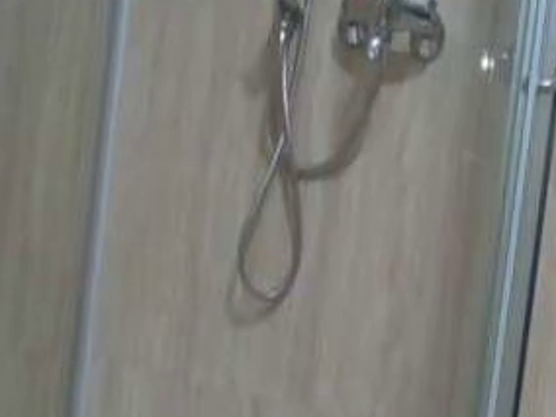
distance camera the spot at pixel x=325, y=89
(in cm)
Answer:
Depth: 131.0 cm.
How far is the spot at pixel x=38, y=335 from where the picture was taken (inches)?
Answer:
The spot at pixel x=38, y=335 sits about 49.1 in away.
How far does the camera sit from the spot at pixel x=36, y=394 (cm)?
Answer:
Estimated at 124.6 cm.
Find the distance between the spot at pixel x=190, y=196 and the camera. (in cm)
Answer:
Roughly 132.8 cm.
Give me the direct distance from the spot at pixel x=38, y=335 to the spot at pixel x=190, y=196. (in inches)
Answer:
Straight line: 13.7 in.
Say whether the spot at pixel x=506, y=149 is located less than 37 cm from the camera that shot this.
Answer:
No
